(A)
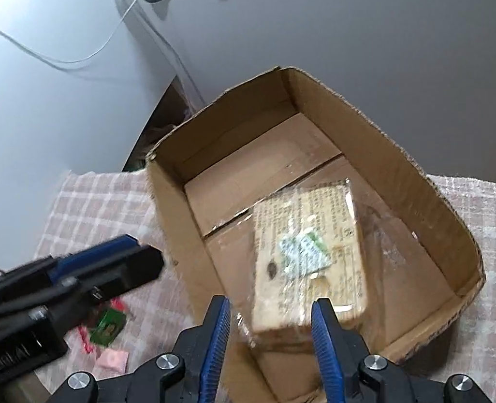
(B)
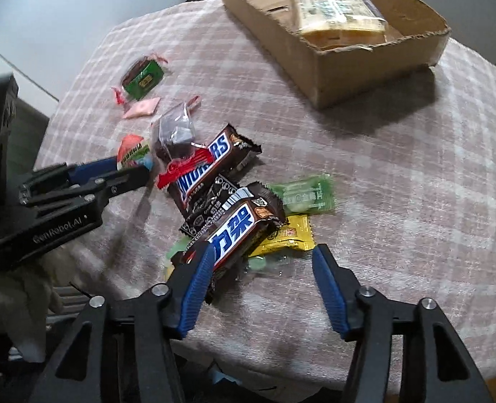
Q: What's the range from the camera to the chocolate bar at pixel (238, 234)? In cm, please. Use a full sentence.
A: Seen from the camera, the chocolate bar at pixel (238, 234) lies at a depth of 13.0cm.
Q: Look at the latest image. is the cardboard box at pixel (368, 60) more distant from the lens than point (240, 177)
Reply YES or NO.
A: NO
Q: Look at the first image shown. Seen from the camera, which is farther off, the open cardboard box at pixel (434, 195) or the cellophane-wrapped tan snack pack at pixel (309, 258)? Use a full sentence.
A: Checking the open cardboard box at pixel (434, 195) against the cellophane-wrapped tan snack pack at pixel (309, 258), the farther from the camera turns out to be the cellophane-wrapped tan snack pack.
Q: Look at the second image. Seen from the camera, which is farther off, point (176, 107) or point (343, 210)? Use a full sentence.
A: Of point (176, 107) and point (343, 210), the one farther from the camera is point (176, 107).
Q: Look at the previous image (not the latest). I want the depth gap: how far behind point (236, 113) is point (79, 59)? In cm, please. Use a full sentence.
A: Subtracting the depth of point (236, 113) from that of point (79, 59) gives 18.9cm.
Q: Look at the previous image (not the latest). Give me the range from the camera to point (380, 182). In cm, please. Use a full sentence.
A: The distance between the lens and point (380, 182) is 22.2cm.
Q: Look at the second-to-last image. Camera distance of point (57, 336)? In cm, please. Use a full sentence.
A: Point (57, 336) lies at roughly 8.7cm from the camera.
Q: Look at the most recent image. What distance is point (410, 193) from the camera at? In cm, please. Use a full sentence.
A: The estimated depth of point (410, 193) from the camera is 13.3cm.
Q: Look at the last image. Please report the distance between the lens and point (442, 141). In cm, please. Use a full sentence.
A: The z-distance from the camera to point (442, 141) is 13.2cm.
